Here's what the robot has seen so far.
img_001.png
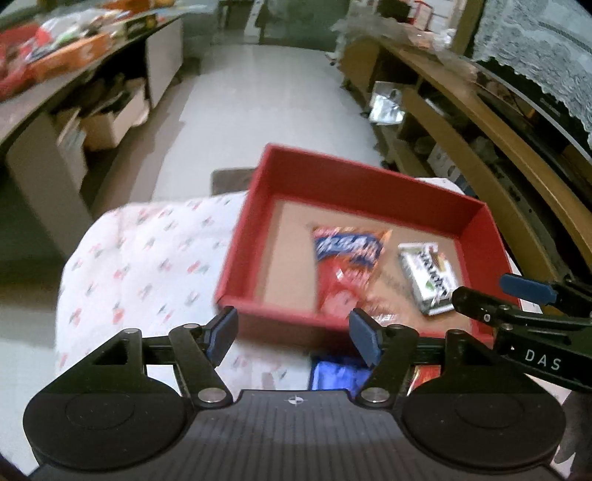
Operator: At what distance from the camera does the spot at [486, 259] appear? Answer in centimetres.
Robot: 27.4 centimetres
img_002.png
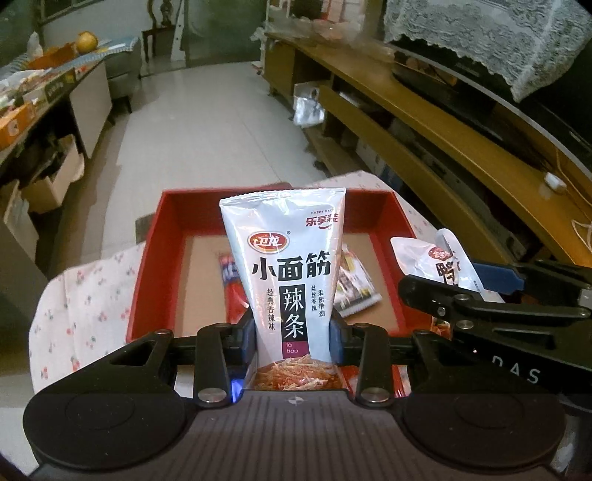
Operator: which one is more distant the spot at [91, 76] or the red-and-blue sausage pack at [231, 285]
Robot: The spot at [91, 76]
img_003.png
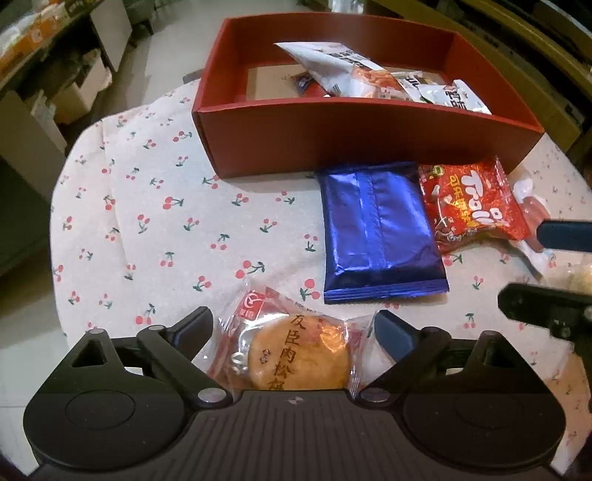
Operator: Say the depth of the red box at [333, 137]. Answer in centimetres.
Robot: 17.2 centimetres
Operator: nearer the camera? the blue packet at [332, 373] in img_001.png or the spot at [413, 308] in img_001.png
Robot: The blue packet at [332, 373] in img_001.png
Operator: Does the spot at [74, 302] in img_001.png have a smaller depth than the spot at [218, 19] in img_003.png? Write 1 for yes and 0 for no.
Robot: 1
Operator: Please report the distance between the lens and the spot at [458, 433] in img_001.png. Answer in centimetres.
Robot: 3.9 centimetres
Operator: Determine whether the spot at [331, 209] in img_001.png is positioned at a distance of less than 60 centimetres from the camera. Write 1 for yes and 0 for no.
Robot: 1
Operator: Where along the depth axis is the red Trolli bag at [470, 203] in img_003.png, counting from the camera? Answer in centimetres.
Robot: 18.0 centimetres
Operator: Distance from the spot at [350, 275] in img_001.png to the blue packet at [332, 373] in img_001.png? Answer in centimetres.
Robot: 9.0 centimetres
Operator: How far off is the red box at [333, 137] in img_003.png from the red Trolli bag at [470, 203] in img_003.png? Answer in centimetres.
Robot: 11.7 centimetres
